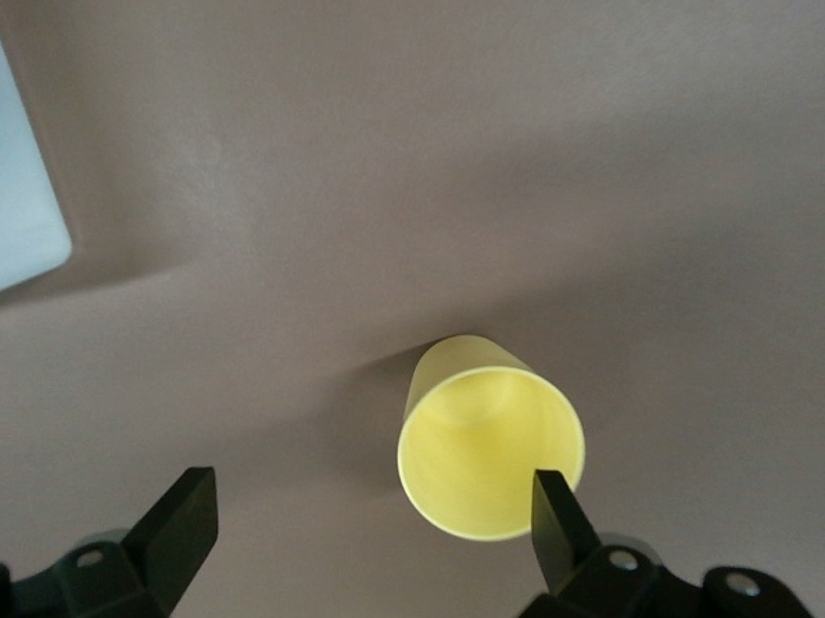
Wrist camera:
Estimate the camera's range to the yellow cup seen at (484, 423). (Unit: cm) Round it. 30
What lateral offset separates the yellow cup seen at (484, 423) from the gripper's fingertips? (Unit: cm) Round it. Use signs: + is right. 5
